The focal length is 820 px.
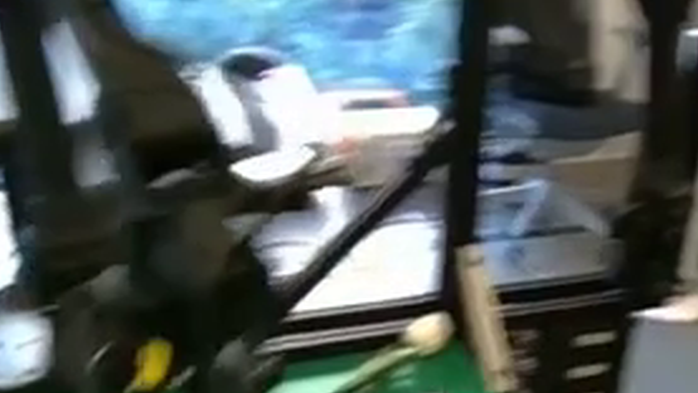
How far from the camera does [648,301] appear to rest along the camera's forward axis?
95.3 cm

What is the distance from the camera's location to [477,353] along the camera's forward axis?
83.8 cm

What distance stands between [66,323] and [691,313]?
2525mm

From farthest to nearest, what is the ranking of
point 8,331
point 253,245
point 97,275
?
point 8,331, point 97,275, point 253,245

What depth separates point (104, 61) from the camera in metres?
0.571

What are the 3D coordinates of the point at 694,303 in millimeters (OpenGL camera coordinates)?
(1276, -390, -2840)

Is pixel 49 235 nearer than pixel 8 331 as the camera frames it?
Yes

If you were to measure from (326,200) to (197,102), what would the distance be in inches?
27.27

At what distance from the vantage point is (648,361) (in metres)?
2.488

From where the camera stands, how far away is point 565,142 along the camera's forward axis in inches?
123.21

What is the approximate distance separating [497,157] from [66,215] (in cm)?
291.6

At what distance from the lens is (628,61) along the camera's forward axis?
11.430ft

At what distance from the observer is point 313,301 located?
36.56 inches

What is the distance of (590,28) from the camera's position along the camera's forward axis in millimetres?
3206

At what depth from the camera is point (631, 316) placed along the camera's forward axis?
0.945 metres

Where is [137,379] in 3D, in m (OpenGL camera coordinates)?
(-0.135, -0.120, -0.558)

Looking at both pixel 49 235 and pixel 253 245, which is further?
pixel 49 235

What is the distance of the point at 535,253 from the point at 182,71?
2854mm

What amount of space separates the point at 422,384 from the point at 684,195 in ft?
1.207

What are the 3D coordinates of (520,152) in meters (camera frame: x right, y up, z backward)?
(0.732, 0.189, -3.444)

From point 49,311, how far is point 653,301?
65.8cm

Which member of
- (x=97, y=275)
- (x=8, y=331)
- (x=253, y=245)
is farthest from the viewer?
(x=8, y=331)
